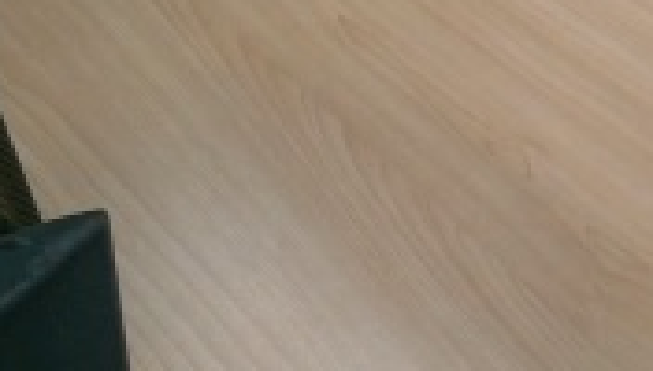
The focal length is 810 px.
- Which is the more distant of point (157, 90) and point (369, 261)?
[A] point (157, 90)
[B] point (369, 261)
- A
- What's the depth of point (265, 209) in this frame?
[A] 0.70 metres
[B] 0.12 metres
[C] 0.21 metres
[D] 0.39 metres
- D
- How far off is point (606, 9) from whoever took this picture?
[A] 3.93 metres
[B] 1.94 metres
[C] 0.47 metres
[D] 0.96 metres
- C
